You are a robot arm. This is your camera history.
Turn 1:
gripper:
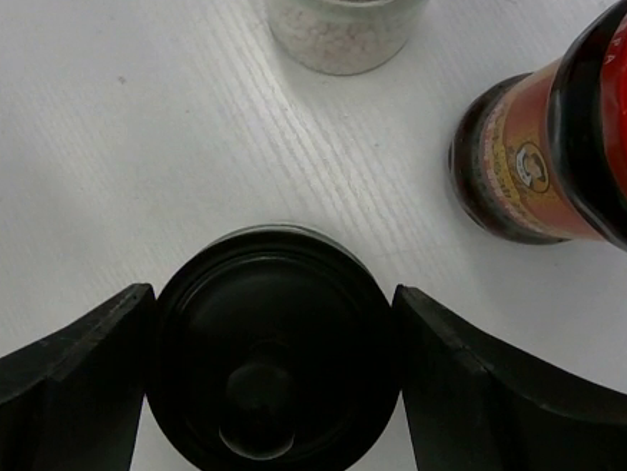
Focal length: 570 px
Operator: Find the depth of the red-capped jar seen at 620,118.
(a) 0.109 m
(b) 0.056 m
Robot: (a)
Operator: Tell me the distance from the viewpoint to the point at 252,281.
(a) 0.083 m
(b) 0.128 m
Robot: (b)
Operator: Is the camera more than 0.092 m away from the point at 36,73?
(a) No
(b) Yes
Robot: (b)
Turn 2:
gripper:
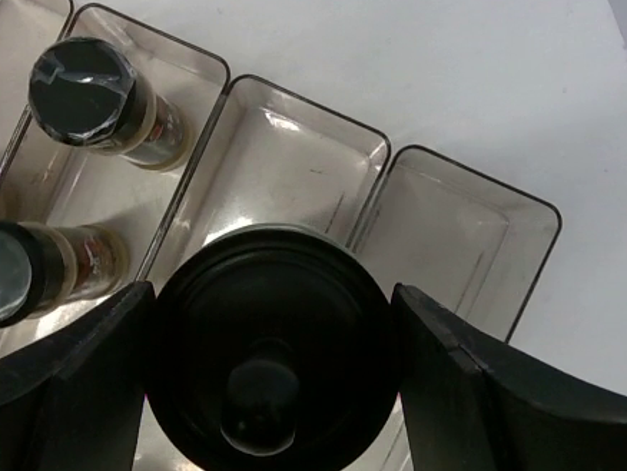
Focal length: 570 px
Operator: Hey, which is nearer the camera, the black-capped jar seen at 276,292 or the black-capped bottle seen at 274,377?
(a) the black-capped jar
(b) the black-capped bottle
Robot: (b)
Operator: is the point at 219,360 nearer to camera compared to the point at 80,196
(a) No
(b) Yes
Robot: (b)
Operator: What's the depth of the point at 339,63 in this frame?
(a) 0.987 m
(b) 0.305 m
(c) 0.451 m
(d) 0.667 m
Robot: (b)
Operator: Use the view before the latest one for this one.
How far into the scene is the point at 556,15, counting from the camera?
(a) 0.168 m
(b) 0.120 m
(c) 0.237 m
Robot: (c)
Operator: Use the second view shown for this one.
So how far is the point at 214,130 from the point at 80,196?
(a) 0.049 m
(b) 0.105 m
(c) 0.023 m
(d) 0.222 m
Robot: (b)
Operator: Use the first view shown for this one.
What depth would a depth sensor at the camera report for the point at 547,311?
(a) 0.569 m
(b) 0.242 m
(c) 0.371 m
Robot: (b)
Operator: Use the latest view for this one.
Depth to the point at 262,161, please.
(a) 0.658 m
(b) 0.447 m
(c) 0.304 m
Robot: (c)
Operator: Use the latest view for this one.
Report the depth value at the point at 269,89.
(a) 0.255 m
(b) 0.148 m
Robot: (a)
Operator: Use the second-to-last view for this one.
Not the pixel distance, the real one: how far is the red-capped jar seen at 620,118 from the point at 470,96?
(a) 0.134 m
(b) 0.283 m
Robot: (a)
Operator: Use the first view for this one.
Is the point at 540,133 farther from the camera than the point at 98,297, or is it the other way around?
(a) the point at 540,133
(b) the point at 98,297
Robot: (b)
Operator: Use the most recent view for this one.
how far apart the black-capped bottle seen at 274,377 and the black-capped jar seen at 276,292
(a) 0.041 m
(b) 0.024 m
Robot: (b)
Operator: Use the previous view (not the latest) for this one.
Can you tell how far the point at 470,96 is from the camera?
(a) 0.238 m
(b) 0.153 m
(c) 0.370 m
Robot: (a)
